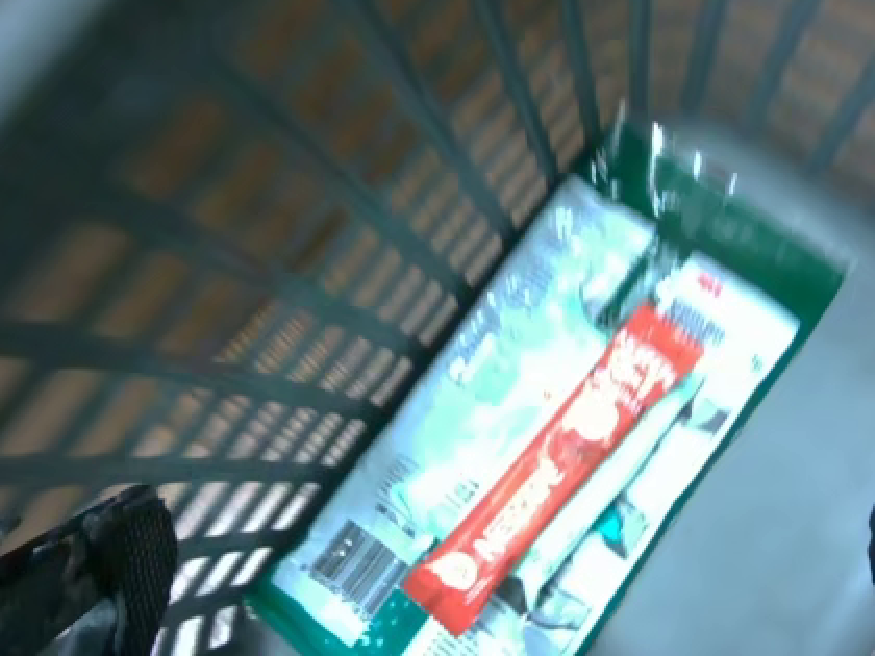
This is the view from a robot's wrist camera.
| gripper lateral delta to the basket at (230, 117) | 67 mm left. |
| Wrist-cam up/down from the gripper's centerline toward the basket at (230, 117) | Up. |
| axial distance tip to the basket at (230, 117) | 83 mm. |
